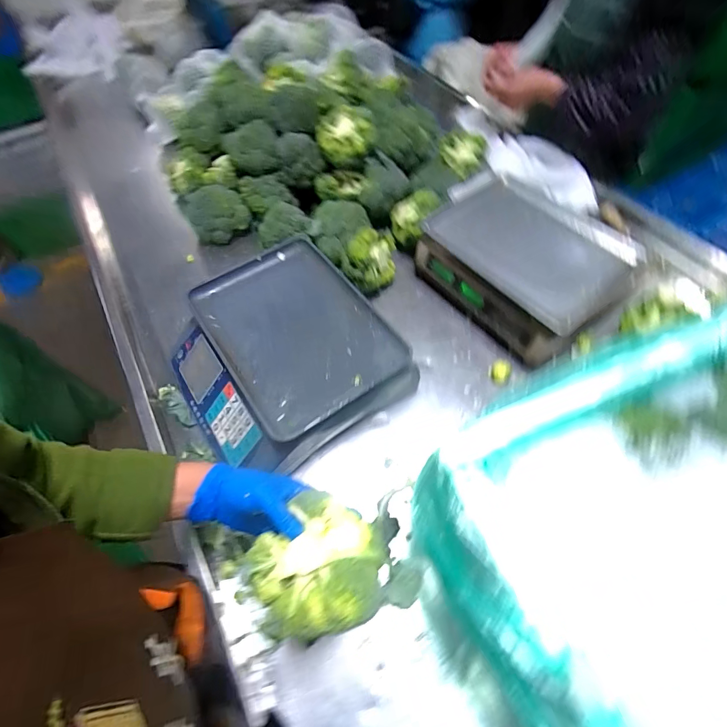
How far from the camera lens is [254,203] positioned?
0.877m

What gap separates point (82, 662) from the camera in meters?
0.228

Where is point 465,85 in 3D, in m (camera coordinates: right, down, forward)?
(0.369, -1.011, 1.388)

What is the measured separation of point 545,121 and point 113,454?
1086 millimetres

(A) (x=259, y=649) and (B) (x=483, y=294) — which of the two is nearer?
(A) (x=259, y=649)

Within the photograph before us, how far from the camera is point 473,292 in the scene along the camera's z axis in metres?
0.717

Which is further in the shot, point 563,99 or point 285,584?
point 563,99

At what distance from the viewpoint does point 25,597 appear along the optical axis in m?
0.214

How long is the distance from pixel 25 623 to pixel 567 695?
33.9 cm

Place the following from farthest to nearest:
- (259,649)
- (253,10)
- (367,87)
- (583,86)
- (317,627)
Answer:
(253,10), (367,87), (583,86), (259,649), (317,627)

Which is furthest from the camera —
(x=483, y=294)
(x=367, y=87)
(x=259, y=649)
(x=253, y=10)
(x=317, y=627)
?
(x=253, y=10)

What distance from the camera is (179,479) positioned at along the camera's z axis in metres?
0.413

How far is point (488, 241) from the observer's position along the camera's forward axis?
75.0 centimetres

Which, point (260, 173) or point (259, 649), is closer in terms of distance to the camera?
point (259, 649)

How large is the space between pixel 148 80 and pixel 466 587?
63.89 inches

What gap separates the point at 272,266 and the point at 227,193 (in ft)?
1.082

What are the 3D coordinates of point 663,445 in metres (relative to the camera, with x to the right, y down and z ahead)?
(0.285, 0.078, 0.362)

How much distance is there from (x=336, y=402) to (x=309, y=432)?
0.065 meters

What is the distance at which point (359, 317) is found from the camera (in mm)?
631

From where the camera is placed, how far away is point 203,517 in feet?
1.377

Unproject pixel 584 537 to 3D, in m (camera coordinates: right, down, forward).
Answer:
(0.203, 0.160, 0.350)

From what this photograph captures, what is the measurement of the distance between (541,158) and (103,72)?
1527 millimetres

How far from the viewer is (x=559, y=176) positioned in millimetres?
879
